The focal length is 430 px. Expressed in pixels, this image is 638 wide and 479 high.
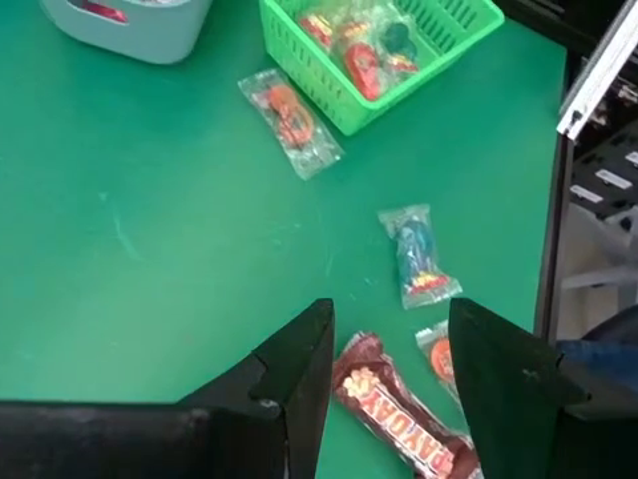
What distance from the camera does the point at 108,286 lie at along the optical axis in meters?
0.237

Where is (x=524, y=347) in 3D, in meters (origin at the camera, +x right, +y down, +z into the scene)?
(0.036, 0.019, 0.073)

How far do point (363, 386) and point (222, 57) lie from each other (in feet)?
0.782

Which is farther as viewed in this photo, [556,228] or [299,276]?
[556,228]

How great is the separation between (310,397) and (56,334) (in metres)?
0.200

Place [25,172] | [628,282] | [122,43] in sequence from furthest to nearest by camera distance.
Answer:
[628,282]
[122,43]
[25,172]

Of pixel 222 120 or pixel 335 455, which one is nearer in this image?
pixel 335 455

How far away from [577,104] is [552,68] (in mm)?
54

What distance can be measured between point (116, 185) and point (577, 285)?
1300 mm

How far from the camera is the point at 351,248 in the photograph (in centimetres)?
28.0

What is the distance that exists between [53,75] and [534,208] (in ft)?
1.138

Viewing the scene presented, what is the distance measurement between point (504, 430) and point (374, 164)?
25.0 centimetres

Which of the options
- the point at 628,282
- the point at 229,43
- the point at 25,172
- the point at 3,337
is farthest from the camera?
the point at 628,282

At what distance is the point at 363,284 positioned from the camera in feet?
0.896

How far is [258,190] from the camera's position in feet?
0.912

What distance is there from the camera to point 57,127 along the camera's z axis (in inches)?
10.25

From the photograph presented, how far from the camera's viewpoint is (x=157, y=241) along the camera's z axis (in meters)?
0.252

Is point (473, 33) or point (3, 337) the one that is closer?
point (3, 337)

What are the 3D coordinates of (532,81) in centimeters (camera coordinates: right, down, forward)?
(19.2, -14.2, 37.8)

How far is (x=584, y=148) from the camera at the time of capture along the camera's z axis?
1.647ft

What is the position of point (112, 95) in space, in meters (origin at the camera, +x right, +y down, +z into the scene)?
(-0.130, -0.091, 0.275)

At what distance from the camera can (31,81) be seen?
266 mm

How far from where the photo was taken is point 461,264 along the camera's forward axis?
0.971 feet
